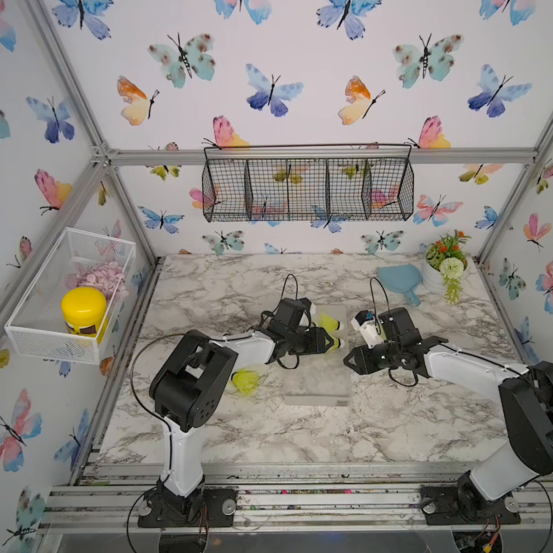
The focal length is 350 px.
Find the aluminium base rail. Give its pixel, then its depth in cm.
(332, 496), 77.9 cm
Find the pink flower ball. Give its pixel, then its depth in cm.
(109, 278), 70.5 cm
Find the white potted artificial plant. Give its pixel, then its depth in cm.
(446, 260), 102.1 cm
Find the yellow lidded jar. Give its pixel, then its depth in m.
(84, 309), 0.641 m
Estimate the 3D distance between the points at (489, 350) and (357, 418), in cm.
45.2
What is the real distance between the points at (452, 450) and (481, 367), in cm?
39.1
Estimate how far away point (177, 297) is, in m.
1.13
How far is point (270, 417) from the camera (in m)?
0.88
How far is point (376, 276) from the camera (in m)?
1.17
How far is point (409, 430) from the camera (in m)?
0.87
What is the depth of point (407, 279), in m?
1.17
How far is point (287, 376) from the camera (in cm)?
95.1
